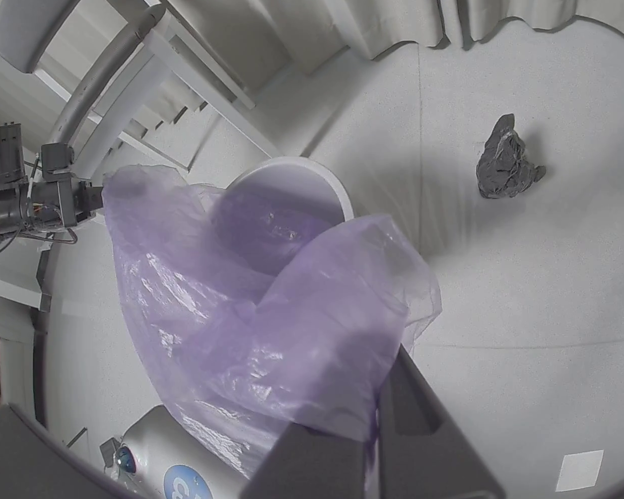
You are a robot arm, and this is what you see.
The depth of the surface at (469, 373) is 34.3 cm.
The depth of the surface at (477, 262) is 37.0 cm.
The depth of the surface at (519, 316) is 31.9 cm.
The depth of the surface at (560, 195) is 30.3 cm.
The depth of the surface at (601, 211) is 25.8 cm.
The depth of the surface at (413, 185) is 45.5 cm.
